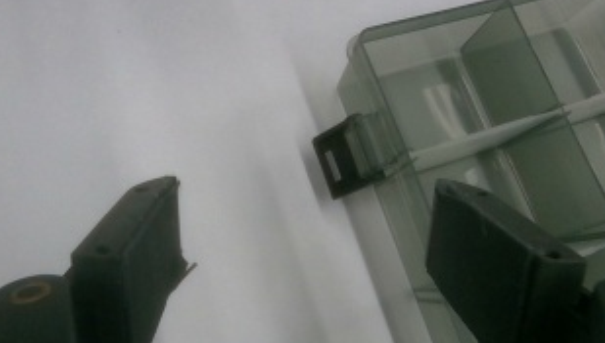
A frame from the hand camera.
the surface at (308, 20) depth from viewpoint: 20.1cm
direct distance the surface at (59, 220)–the black latch at (337, 163): 11.3cm
the black latch at (337, 163) depth from viewpoint: 17.1cm
farther one between the surface at (173, 232) and the surface at (453, 36): the surface at (453, 36)
depth reading for the surface at (59, 220): 16.2cm
the surface at (167, 89) depth from viewpoint: 18.2cm
the surface at (16, 261) depth estimate: 15.6cm
